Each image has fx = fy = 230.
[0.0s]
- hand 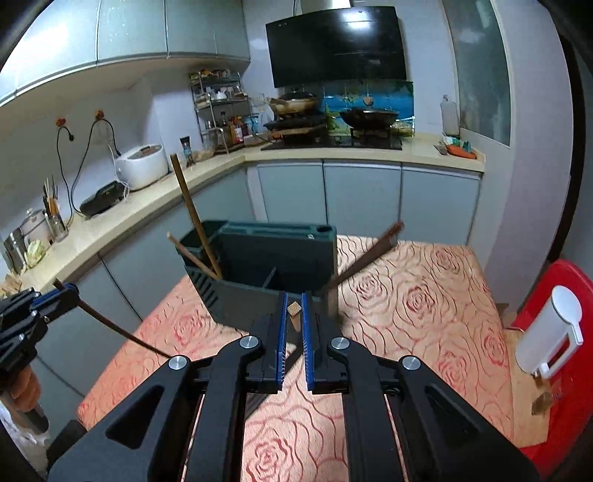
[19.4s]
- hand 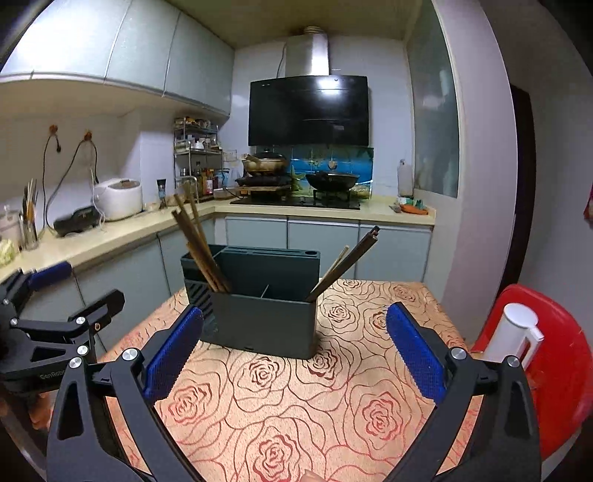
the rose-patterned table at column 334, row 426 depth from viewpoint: 21.3 cm
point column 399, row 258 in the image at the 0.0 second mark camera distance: 44.5 cm
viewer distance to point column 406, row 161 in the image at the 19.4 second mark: 140.4 cm
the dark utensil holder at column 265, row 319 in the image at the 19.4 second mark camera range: 32.0 cm
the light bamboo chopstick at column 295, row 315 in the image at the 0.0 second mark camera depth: 11.7 cm
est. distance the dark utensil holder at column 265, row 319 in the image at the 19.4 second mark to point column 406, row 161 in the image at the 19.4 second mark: 153.0 cm
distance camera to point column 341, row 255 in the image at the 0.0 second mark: 48.7 cm
